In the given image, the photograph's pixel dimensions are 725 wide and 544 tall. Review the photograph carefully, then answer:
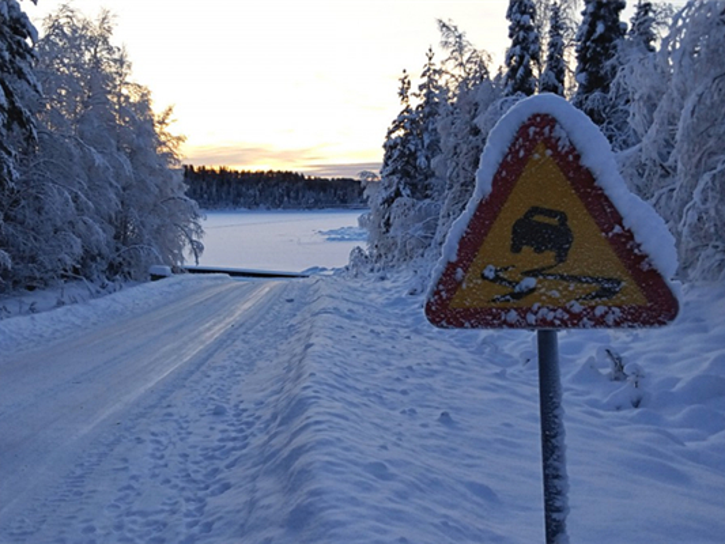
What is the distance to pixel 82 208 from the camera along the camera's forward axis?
68.5ft

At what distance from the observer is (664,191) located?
9014mm

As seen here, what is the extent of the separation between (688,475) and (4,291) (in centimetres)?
2066

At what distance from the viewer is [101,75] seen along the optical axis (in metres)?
24.3

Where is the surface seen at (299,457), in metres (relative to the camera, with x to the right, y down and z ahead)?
(-0.52, 1.54, 4.24)

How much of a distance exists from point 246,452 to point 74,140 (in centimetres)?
2014

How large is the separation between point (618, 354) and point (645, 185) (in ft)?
18.3

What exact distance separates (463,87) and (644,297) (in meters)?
20.9

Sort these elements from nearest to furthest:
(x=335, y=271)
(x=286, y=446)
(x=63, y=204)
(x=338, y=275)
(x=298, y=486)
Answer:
1. (x=298, y=486)
2. (x=286, y=446)
3. (x=63, y=204)
4. (x=338, y=275)
5. (x=335, y=271)

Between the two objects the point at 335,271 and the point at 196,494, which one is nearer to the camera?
the point at 196,494

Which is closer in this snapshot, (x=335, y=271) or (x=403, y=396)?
(x=403, y=396)

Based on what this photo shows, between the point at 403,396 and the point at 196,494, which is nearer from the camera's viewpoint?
the point at 196,494

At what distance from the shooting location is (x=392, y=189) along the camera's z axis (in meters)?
26.4

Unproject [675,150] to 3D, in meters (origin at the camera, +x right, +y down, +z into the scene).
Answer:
(5.19, -2.02, 8.25)

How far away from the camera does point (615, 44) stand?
18303mm

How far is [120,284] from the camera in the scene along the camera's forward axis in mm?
22450

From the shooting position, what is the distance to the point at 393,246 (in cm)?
2621

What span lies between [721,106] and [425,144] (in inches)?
768

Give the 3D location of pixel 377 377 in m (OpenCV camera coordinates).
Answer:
(0.21, 1.45, 7.01)

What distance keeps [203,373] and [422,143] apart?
856 inches

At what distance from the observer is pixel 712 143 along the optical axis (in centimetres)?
787

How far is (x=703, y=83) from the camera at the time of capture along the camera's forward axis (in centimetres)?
769

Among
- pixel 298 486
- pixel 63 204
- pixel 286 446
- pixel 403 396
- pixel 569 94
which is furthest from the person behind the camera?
pixel 569 94
